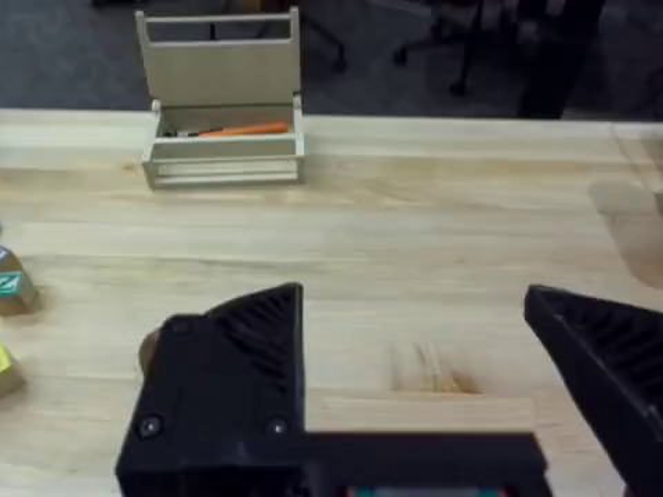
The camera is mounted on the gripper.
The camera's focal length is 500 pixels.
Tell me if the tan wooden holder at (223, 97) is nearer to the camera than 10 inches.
No.
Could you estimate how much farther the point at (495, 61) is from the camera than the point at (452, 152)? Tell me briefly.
Around 77.5 inches deeper.
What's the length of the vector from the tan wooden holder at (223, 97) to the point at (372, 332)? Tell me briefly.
roughly 13.8 inches
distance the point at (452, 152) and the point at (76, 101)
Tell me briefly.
Around 87.4 inches, point to point.
